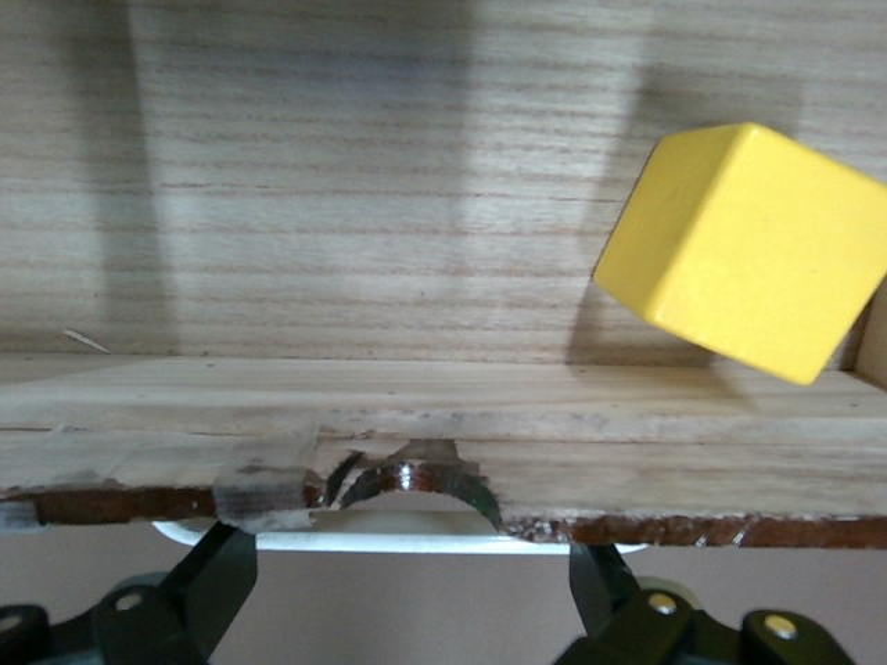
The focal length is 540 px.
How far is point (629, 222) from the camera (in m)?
0.160
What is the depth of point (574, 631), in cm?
34.9
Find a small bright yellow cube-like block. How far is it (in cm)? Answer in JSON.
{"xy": [746, 248], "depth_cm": 12.3}
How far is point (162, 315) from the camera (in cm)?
17.6
